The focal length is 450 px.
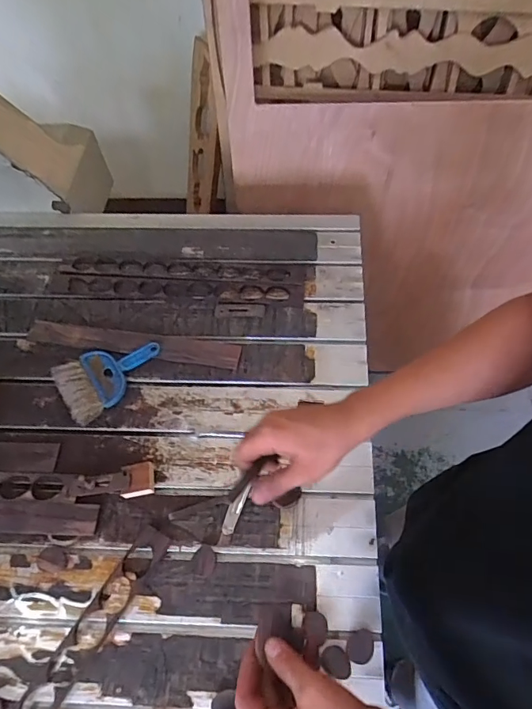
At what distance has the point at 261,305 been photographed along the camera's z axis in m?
0.913

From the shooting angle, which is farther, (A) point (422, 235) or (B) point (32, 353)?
(A) point (422, 235)

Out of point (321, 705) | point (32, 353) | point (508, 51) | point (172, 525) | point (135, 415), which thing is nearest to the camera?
point (321, 705)

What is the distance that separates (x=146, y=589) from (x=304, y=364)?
455 mm

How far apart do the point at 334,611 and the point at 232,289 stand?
2.040ft

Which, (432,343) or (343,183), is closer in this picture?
(343,183)

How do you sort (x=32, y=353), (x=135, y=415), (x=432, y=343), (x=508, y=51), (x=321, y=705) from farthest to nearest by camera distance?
(x=432, y=343)
(x=508, y=51)
(x=32, y=353)
(x=135, y=415)
(x=321, y=705)

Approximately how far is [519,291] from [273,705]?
1.489 metres

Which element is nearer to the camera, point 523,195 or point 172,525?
point 172,525

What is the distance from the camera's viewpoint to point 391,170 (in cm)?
120.5

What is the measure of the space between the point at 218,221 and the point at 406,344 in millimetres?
816

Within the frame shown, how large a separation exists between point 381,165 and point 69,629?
3.917 ft

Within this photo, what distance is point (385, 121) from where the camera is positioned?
1.136m

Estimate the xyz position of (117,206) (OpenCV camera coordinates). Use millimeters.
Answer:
(-633, -619, 2044)

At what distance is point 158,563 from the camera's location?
2.160 feet

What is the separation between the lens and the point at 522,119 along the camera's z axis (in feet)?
3.687

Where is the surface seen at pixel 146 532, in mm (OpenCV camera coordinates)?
(-185, 278, 679)

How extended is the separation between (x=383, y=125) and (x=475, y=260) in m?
0.502

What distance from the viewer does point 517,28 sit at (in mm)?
1162

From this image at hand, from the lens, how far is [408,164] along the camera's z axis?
119.1 cm

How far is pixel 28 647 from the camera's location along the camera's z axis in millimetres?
604

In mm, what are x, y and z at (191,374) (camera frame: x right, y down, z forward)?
(-136, 42, 841)

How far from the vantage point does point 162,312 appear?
92.6 centimetres
